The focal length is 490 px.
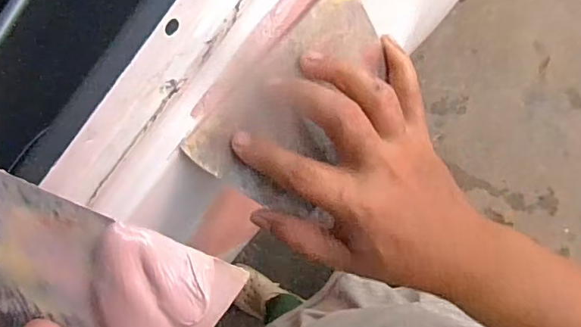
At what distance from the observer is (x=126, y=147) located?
0.891ft

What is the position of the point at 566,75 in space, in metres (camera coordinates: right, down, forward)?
(0.720, -0.236, 1.526)

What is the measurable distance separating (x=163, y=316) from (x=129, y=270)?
29 mm

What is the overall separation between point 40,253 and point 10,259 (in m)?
0.01

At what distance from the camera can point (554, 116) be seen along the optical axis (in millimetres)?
1527

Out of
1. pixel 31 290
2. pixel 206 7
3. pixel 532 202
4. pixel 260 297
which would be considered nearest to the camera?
pixel 31 290

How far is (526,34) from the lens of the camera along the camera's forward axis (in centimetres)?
151.7

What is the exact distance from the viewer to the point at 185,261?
21.9 cm

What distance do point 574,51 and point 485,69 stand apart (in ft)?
0.79

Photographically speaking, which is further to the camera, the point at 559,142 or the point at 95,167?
the point at 559,142

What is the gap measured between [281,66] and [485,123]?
1.31m

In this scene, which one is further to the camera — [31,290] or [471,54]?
[471,54]

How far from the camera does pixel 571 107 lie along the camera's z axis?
5.015ft

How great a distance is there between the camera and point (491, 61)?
4.896 feet

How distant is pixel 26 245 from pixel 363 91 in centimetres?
20.0

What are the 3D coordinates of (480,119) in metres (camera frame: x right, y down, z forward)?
(0.502, -0.117, 1.502)

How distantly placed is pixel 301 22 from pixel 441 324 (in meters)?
0.27

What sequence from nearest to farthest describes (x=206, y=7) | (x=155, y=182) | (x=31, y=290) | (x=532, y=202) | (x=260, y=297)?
(x=31, y=290) < (x=206, y=7) < (x=155, y=182) < (x=260, y=297) < (x=532, y=202)

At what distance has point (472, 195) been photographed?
1.45m

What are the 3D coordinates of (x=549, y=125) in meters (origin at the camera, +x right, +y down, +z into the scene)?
(0.684, -0.101, 1.529)

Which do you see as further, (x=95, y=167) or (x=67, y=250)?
(x=95, y=167)

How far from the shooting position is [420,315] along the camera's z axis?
1.439 ft

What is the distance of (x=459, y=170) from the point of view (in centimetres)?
145.5
